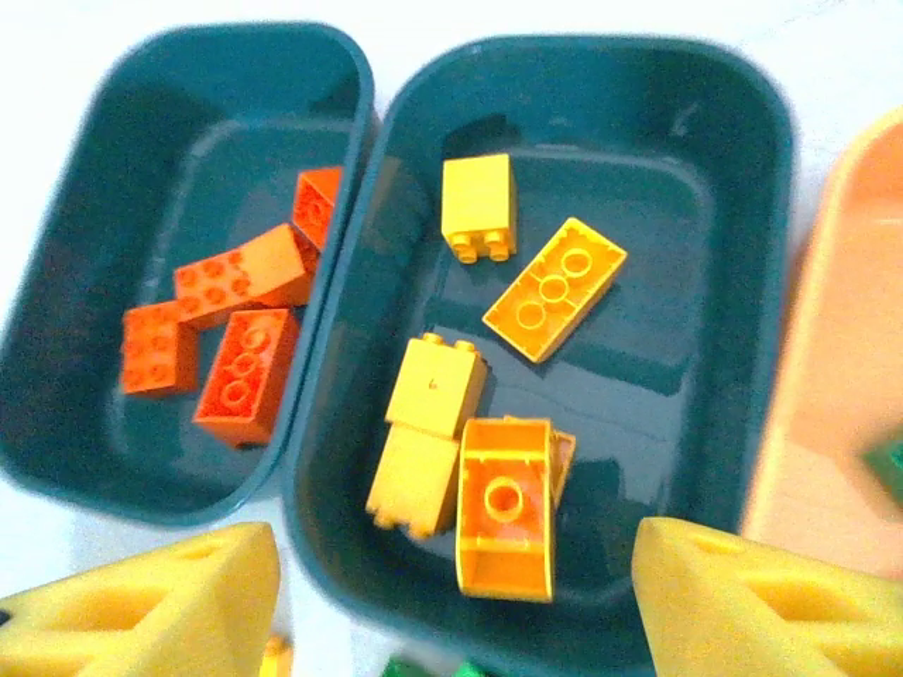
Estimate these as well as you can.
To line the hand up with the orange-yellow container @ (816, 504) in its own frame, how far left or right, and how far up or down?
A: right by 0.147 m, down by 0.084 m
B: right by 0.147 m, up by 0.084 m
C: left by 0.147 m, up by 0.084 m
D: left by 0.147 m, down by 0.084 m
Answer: A
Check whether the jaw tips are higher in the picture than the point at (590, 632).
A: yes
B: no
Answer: A
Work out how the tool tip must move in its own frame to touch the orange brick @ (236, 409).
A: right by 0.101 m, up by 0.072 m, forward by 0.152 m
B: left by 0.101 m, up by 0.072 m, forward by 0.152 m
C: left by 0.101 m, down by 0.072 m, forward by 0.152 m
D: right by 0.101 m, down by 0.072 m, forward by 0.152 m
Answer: C
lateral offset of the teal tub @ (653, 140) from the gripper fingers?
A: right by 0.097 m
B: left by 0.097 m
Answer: A
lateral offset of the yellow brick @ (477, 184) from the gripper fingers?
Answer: Right by 0.013 m.
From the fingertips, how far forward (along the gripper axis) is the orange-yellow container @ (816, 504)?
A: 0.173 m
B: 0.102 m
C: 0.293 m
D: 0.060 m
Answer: B
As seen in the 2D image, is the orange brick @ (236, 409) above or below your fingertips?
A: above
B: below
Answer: A
